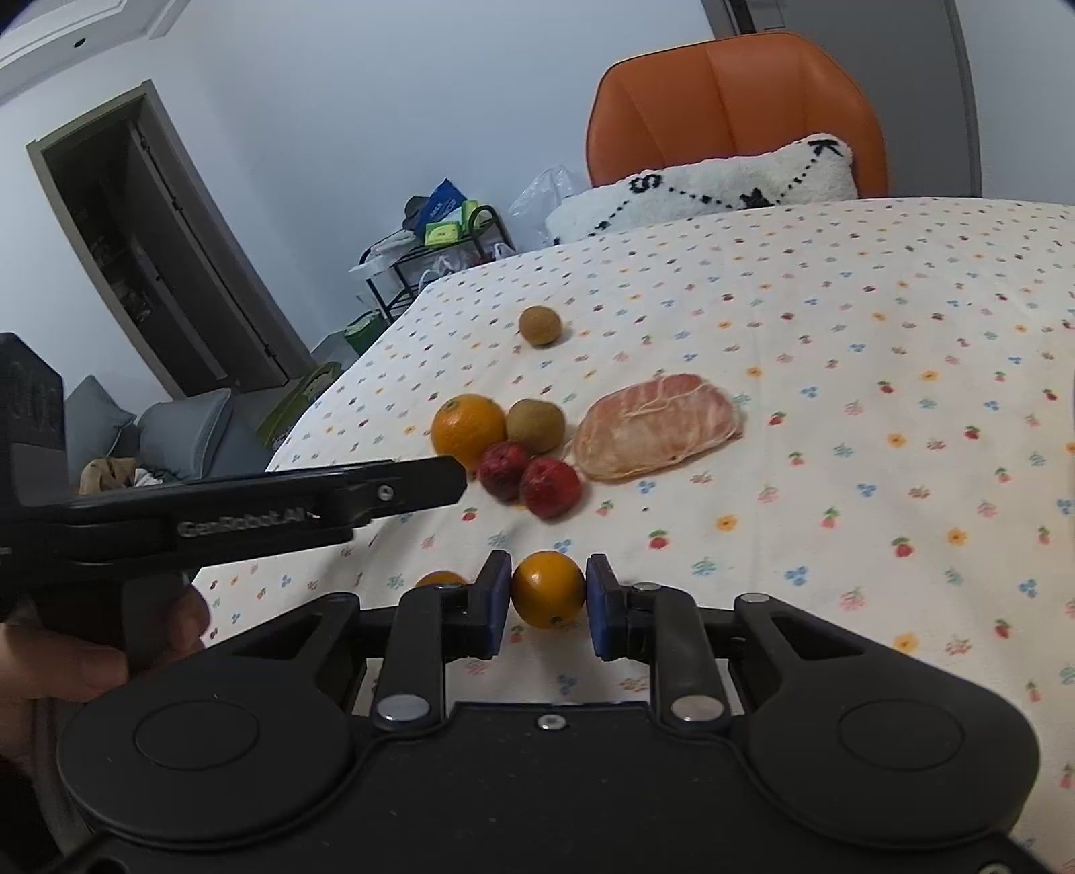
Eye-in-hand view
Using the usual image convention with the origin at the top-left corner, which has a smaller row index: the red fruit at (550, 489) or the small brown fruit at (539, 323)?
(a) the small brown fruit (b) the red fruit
(a)
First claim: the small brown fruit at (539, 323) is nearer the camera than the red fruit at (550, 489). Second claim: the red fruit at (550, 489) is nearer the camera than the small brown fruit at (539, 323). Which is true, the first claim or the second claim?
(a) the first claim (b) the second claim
(b)
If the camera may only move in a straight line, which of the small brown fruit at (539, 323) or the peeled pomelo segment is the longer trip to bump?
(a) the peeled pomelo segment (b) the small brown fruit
(b)
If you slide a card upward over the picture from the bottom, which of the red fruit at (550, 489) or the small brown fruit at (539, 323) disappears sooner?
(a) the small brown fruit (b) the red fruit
(b)
